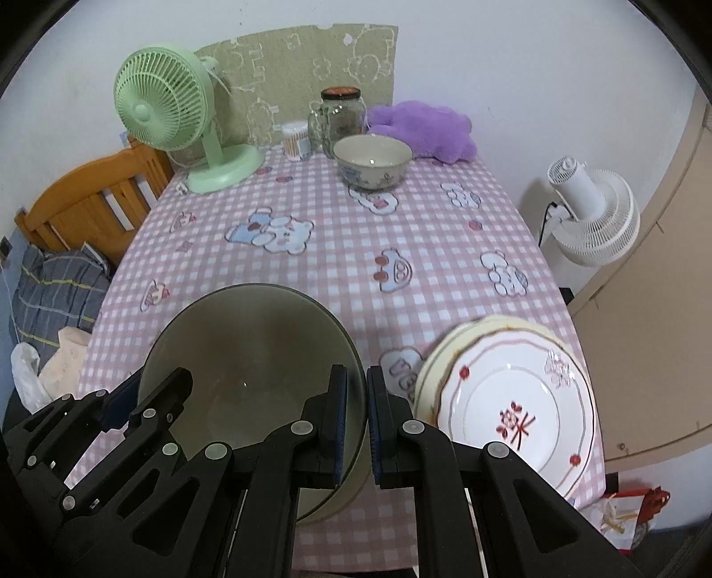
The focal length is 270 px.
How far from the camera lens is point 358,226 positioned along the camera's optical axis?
376 millimetres

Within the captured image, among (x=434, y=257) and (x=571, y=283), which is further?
(x=571, y=283)

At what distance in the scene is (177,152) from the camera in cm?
50.4

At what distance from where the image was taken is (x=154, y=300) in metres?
0.310

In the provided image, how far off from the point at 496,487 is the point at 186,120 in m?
0.492

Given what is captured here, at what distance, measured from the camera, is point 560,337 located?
279 mm

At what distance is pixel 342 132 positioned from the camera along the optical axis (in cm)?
43.1

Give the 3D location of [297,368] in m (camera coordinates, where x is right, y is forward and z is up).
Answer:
(-0.031, 0.145, -0.035)

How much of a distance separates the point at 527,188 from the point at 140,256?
3.115ft

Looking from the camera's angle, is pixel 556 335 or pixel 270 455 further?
pixel 556 335

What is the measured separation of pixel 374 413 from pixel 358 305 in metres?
0.226

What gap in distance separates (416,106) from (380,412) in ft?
1.840

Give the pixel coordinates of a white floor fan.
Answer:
(588, 213)

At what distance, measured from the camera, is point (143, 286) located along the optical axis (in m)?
0.323

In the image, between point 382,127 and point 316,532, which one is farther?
point 382,127

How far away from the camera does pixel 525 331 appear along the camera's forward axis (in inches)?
9.06

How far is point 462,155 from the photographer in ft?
1.541

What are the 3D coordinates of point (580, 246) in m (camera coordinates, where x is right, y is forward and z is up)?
(0.542, 0.476, 0.138)
